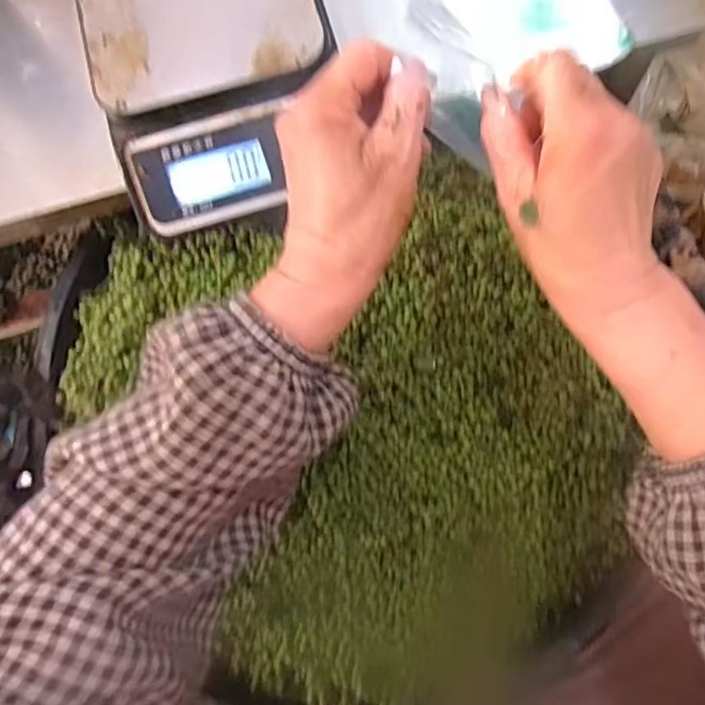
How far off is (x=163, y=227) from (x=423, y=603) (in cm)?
29.4

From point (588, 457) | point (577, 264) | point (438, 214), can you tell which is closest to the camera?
point (577, 264)

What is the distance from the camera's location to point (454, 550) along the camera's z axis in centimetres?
38.8

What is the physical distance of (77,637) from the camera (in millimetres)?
241

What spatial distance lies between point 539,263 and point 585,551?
219 millimetres

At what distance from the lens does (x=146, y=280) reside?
17.22 inches

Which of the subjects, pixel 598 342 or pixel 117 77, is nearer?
pixel 598 342

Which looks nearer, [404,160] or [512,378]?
[404,160]

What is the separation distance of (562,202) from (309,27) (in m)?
0.225

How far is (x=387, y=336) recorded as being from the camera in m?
0.379

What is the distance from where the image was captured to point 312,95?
0.237 meters

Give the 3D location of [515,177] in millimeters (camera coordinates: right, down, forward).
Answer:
(73, -79, 241)

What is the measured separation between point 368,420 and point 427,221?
14.1 centimetres

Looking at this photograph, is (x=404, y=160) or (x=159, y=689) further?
(x=159, y=689)

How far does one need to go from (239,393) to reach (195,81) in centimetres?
22.9

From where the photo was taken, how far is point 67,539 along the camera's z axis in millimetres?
250

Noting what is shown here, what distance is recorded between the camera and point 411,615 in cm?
39.0

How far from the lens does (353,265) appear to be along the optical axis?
0.249 meters

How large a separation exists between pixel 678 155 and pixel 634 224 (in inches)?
19.81

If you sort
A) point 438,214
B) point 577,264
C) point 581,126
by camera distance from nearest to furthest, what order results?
point 581,126 → point 577,264 → point 438,214

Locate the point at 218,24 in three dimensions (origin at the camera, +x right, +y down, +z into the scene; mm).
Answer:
(-82, -208, 358)

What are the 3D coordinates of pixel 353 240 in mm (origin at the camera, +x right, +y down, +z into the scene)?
(2, -49, 246)

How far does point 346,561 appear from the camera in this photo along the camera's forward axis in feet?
1.293
